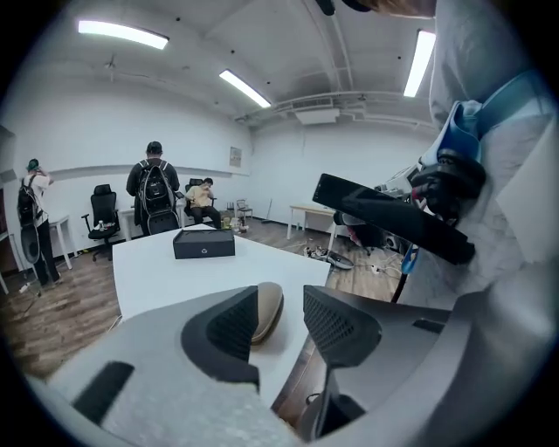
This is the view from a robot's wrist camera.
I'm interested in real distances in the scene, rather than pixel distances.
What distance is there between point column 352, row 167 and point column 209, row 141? That's roughly 3.69 meters.
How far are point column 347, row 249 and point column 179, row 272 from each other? Approximately 2.85 meters.
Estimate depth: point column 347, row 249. The camera is 2.55 meters from point column 347, row 249.
